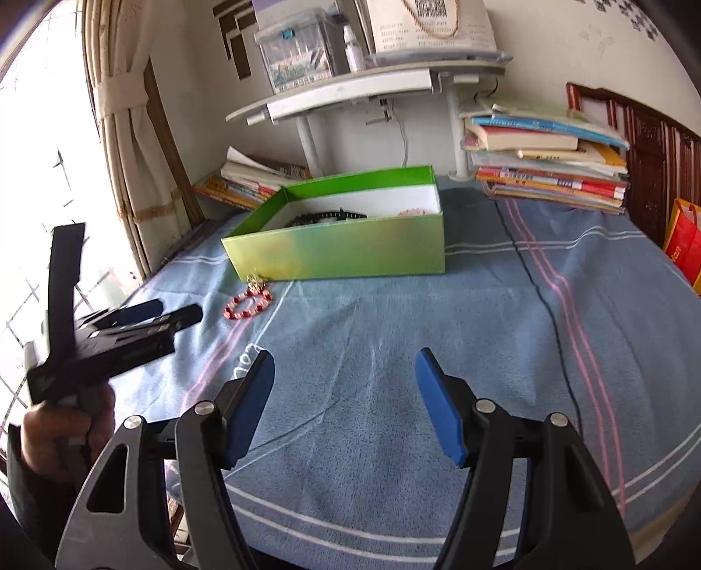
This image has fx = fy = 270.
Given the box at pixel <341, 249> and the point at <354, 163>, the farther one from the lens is the point at <354, 163>.
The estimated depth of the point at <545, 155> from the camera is 296 millimeters.
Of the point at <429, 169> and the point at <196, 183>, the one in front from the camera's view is the point at <429, 169>.
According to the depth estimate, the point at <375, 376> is 207 millimeters from the camera.
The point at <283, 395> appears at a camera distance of 209 millimeters.
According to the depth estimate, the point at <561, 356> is 165 millimeters from the camera.
